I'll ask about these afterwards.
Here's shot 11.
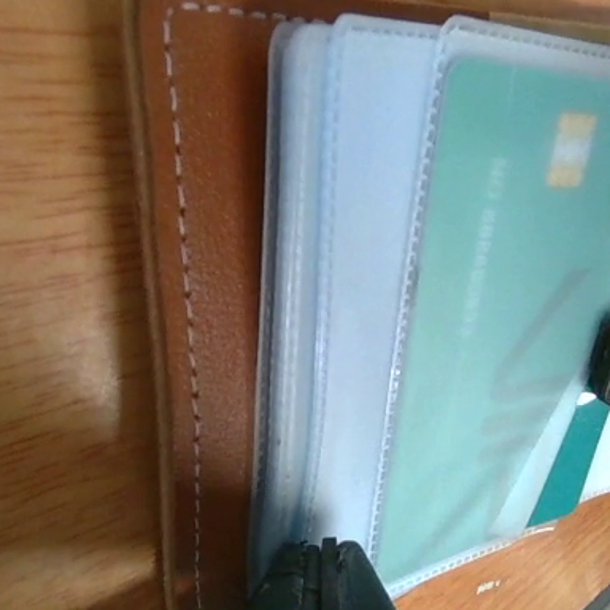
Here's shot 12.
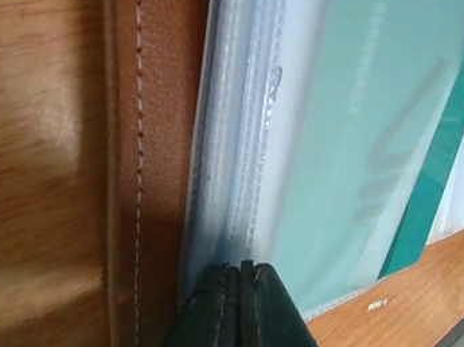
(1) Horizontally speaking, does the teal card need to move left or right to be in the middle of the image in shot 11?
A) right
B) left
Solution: B
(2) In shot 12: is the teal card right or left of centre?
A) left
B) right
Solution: B
